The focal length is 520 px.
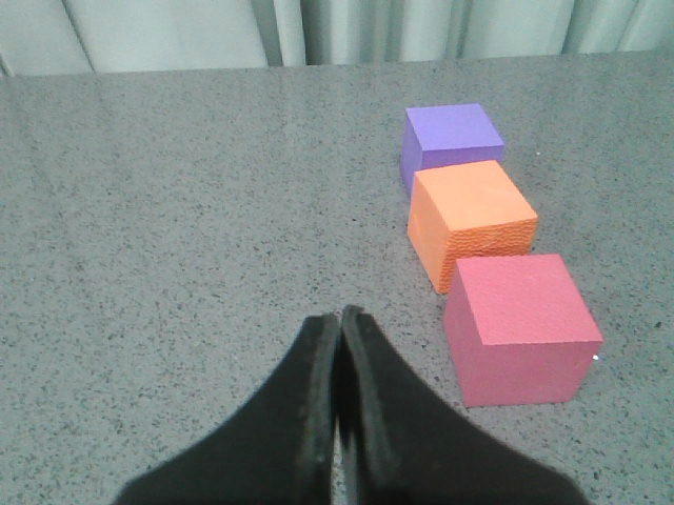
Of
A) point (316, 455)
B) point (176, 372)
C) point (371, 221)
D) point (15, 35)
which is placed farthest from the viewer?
point (15, 35)

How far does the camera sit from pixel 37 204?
0.424m

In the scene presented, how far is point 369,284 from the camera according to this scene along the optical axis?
0.357 metres

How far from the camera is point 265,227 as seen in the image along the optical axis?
1.315 feet

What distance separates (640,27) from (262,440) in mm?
709

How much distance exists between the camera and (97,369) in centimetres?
30.9

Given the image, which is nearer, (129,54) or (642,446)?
(642,446)

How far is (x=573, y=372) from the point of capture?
270 mm

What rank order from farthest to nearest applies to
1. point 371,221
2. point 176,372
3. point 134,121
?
point 134,121
point 371,221
point 176,372

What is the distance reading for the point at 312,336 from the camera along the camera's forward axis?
108mm

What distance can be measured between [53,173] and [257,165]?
0.177 meters

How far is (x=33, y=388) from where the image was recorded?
30.1 cm

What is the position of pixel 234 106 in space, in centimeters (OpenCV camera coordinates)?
(-10.8, -12.7, 53.9)

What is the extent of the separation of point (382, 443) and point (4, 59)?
0.670m

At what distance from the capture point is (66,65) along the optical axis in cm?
58.9

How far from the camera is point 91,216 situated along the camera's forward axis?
0.412 metres

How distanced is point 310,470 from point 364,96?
1.708 ft

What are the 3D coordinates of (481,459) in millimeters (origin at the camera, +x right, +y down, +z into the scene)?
(18, 28, 64)

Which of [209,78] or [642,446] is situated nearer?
[642,446]

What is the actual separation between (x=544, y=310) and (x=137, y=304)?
0.829 ft

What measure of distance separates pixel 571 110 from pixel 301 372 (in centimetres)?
51.8

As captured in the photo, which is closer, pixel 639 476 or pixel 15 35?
pixel 639 476

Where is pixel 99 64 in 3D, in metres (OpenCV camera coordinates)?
(-0.274, -0.189, 0.599)
